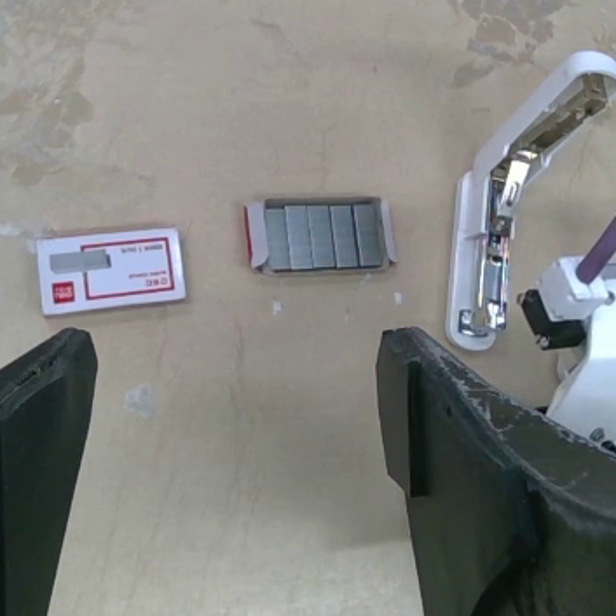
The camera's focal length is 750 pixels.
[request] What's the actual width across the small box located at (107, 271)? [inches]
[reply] Approximately 1.4 in.
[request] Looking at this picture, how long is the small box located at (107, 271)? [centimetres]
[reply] Approximately 6.8 cm.
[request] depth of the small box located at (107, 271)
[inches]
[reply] Approximately 14.3 in.
